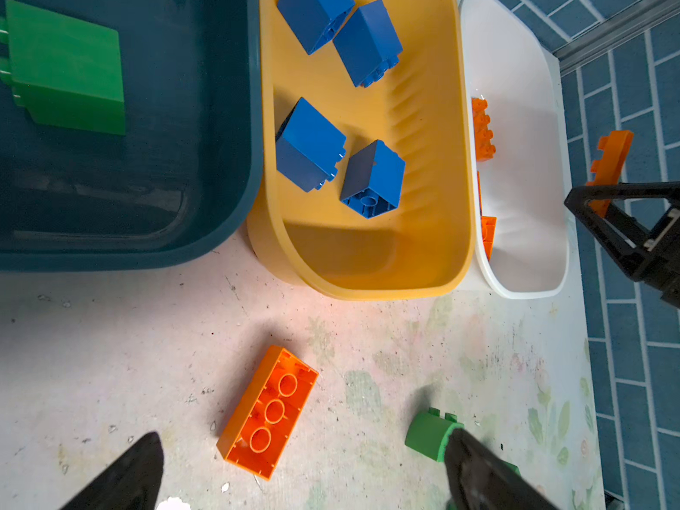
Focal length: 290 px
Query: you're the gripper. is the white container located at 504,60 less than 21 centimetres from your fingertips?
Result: Nope
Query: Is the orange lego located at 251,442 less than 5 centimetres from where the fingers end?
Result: Nope
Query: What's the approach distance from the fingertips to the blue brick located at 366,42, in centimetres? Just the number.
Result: 20.7
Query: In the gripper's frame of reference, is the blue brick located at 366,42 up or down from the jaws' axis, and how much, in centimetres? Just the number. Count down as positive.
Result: -13.5
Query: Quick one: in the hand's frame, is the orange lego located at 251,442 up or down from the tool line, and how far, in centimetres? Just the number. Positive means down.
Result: +7.2
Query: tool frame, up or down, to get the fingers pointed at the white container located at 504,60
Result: up
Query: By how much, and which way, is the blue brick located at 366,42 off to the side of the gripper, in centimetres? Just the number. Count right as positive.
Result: +5.1
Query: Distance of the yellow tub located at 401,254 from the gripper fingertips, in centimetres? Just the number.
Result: 18.6
